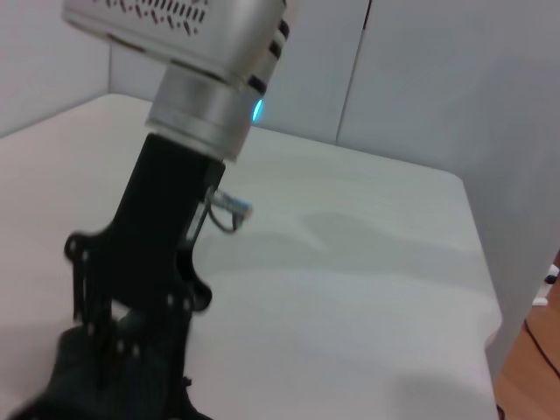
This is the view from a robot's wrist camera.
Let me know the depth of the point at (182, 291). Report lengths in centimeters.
About 31.0 cm.
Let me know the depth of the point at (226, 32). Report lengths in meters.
About 0.274 m.
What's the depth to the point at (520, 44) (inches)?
About 30.2 in.
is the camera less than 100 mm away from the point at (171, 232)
No.
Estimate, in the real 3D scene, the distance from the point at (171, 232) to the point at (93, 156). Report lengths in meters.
About 0.420 m.
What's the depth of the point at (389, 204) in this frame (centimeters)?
About 71.1 cm.
